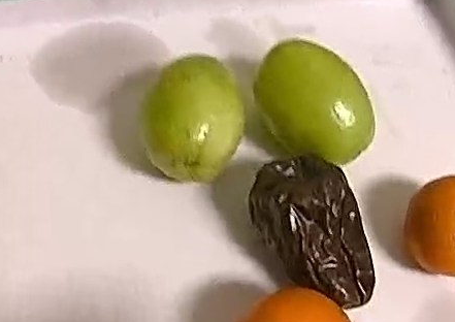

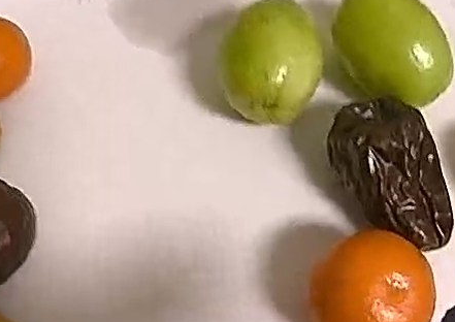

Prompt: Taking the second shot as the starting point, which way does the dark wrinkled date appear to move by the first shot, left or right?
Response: Left.

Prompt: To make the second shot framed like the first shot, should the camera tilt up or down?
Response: Up.

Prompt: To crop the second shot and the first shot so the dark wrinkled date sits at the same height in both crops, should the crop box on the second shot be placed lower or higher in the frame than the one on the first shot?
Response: Higher.

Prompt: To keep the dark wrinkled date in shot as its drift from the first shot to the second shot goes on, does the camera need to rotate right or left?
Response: Right.

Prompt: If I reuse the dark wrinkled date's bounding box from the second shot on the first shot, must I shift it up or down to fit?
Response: Down.

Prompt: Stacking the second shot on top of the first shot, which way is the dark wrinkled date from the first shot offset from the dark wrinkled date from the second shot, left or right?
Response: Left.

